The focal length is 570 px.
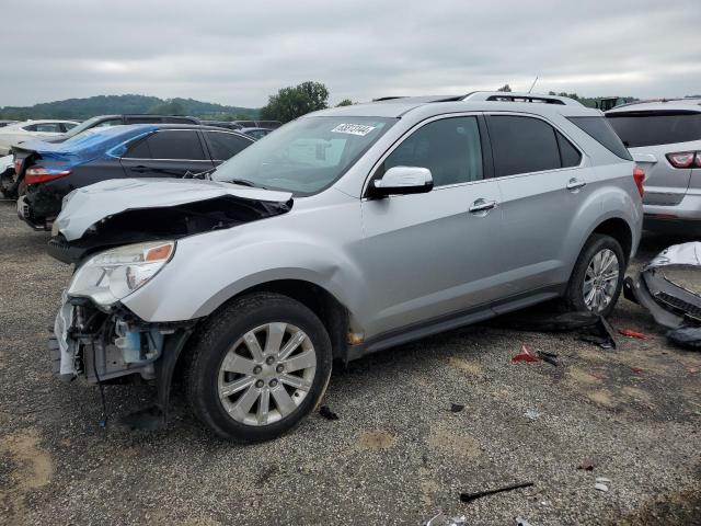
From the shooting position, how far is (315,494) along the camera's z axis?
259cm

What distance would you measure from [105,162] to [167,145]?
895mm

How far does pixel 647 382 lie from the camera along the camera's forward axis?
3.76 meters

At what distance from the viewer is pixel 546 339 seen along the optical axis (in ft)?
14.8

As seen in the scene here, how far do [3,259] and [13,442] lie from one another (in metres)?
4.75

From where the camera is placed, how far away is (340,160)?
11.2ft

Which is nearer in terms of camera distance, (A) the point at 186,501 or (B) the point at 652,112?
(A) the point at 186,501

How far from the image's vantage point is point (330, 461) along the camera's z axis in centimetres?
284

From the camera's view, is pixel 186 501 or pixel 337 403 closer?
pixel 186 501

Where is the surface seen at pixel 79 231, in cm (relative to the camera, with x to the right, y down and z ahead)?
(-137, -16, 288)

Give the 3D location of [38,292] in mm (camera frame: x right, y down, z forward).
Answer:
(-3024, 282, 5523)

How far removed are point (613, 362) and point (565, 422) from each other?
1.13 m

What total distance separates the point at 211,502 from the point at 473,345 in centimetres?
240

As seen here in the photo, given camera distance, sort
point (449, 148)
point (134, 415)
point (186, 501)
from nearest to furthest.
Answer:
point (186, 501)
point (134, 415)
point (449, 148)

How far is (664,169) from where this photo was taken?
6711 mm

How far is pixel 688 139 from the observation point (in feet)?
22.0

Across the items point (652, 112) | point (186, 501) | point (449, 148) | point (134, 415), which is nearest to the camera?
point (186, 501)

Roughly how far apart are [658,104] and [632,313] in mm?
3578

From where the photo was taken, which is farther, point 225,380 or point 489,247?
point 489,247

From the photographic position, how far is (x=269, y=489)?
2.63 metres

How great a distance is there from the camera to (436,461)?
2834 mm

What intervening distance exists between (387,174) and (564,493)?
1802 millimetres

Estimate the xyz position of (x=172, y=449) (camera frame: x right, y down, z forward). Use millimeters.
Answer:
(-921, 966, 2945)
